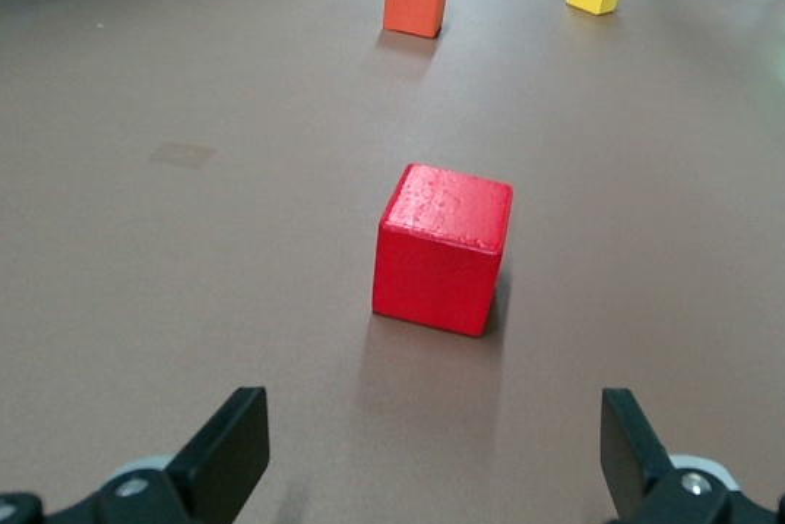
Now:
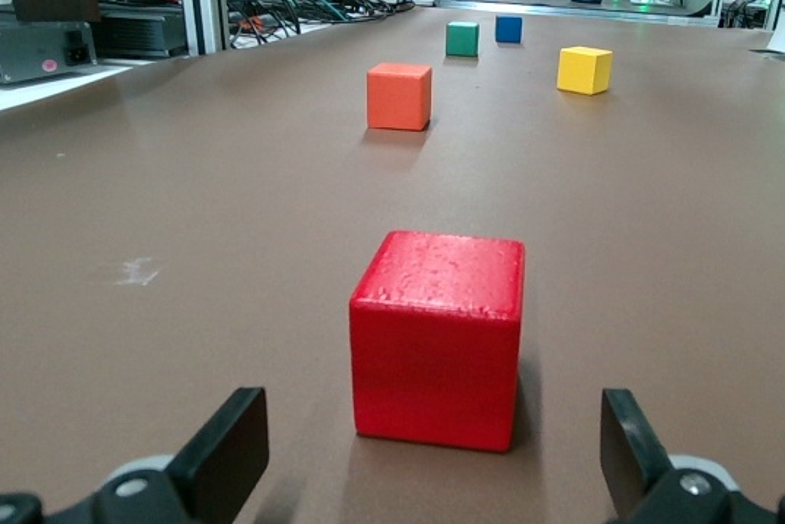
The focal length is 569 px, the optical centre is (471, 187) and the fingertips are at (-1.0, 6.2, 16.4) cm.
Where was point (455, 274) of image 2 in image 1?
[457, 209]
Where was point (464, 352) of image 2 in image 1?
[458, 269]
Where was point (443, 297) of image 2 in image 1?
[448, 227]
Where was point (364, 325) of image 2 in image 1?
[387, 242]
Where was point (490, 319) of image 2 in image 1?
[480, 251]
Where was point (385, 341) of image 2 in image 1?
[401, 254]
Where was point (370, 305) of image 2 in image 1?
[393, 227]
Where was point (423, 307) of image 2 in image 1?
[432, 233]
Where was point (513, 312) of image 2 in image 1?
[498, 247]
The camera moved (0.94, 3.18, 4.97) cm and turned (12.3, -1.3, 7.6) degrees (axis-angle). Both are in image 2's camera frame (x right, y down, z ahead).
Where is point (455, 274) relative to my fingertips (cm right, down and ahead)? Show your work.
Match in image 1: (457, 209)
Lens distortion: small
Corrected for the turn = (457, 209) rotated by (-12.3, 1.3, -7.6) degrees = (481, 335)
Shift in y = 335 - 274 = 61 px
Pixels from centre = 335 - 187 = 148 px
Depth = (focal length * move down - pixels from centre * move ahead) / shift = (569 * 3.18 - 148 * 4.97) / 61 = (1809.42 - 735.56) / 61 = 1073.86 / 61 = 17.6 cm
Right of the camera = (x - centre x) * depth / focal length = (455 - 471) * 17.6 / 569 = -0.5 cm
Down from the camera = (y - centre y) * depth / focal length = (274 - 187) * 17.6 / 569 = 2.7 cm
Offset = (right, down, depth) - fingertips = (-0.5, 2.7, 17.6) - (-1.0, 6.2, 16.4) = (0.5, -3.5, 1.2) cm
Would the fingertips close on that exact spot? no
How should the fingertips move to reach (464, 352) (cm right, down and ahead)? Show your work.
Match in image 1: (458, 269)
Lens distortion: small
Corrected for the turn = (458, 269) rotated by (-12.3, 1.3, -7.6) degrees = (491, 400)
Shift in y = 400 - 352 = 48 px
Pixels from centre = 400 - 187 = 213 px
Depth = (focal length * move down - pixels from centre * move ahead) / shift = (569 * 3.18 - 213 * 4.97) / 48 = (1809.42 - 1058.61) / 48 = 750.81 / 48 = 15.6 cm
Right of the camera = (x - centre x) * depth / focal length = (464 - 471) * 15.6 / 569 = -0.2 cm
Down from the camera = (y - centre y) * depth / focal length = (352 - 187) * 15.6 / 569 = 4.5 cm
Offset = (right, down, depth) - fingertips = (-0.2, 4.5, 15.6) - (-1.0, 6.2, 16.4) = (0.8, -1.7, -0.8) cm
Would the fingertips close on that exact spot? maybe
